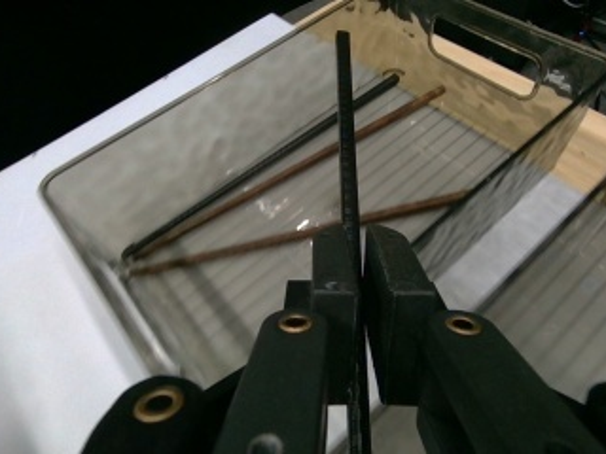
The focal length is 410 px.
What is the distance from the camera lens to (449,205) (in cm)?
25.2

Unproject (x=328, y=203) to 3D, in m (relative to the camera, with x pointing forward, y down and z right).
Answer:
(0.269, -0.015, 0.017)

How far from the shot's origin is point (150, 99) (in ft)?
1.170

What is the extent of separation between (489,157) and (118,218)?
0.790 feet

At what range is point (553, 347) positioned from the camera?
203 mm

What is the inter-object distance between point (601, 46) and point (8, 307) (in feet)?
5.533

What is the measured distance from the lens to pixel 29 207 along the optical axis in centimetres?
30.7

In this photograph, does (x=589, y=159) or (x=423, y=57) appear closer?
(x=589, y=159)

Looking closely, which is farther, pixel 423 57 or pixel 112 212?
pixel 423 57

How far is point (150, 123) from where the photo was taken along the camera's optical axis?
0.753 feet

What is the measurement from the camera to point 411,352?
0.072 metres

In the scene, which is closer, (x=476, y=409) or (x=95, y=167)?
(x=476, y=409)

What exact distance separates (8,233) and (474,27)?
34.4 cm

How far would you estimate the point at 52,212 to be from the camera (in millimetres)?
195

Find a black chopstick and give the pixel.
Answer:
[347, 150]

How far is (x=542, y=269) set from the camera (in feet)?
0.741

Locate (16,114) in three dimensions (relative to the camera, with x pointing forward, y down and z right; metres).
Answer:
(0.399, -0.108, -0.274)

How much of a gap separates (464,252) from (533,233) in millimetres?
44
